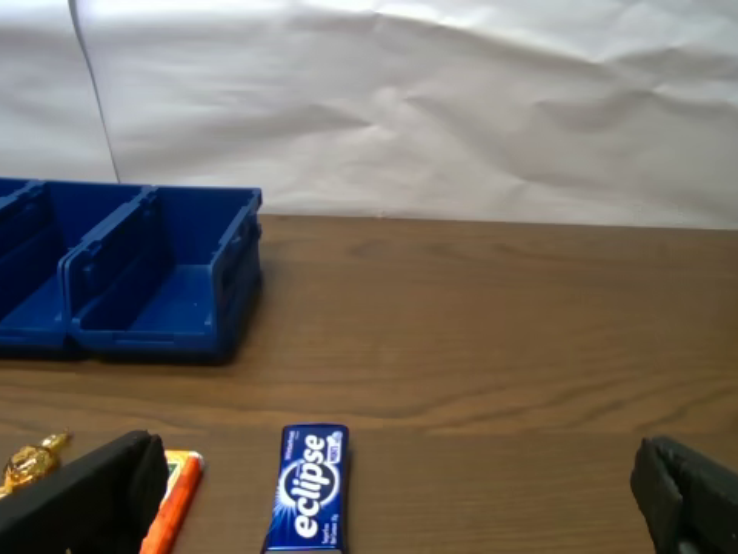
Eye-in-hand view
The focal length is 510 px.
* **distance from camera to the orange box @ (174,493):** 0.09m
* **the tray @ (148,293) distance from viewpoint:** 0.45m
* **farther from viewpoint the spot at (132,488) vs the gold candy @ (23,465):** The gold candy @ (23,465)
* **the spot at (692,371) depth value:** 0.38m
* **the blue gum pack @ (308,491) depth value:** 0.26m
